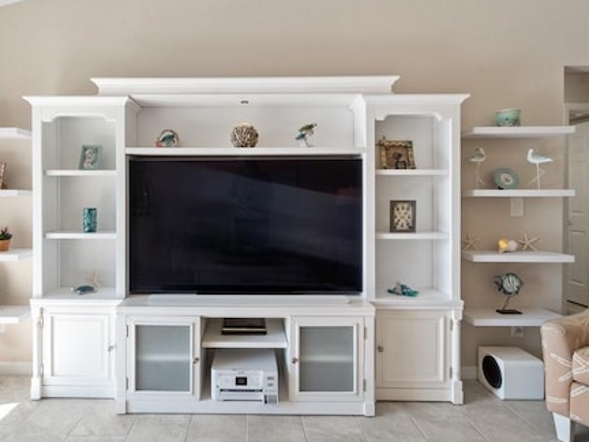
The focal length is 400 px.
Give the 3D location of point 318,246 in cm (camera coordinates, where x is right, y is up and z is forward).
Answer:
(13, -15, 244)

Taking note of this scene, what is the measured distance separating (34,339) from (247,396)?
4.29 ft

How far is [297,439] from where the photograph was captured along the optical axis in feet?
6.78

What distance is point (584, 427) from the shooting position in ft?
7.69

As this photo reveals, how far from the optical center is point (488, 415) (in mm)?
2431

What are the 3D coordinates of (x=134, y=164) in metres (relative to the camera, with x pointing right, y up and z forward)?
(-0.99, 0.35, 2.31)

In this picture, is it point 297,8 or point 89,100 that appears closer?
point 89,100

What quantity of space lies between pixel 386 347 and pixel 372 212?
80 centimetres

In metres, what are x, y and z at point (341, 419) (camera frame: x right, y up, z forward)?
(0.24, -1.09, 2.28)

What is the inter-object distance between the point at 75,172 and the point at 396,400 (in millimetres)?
2356

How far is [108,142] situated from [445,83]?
2.32m

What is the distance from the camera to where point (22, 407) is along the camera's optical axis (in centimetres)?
217

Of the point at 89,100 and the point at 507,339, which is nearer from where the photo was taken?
the point at 89,100

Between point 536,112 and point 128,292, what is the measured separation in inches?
116

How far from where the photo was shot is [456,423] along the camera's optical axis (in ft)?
7.62

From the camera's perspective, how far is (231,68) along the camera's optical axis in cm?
262

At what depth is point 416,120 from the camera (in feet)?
8.99

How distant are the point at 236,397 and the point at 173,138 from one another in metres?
1.57

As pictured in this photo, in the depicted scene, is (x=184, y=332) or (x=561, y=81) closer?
(x=184, y=332)

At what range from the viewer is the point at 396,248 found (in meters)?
2.78

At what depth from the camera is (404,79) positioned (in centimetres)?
277
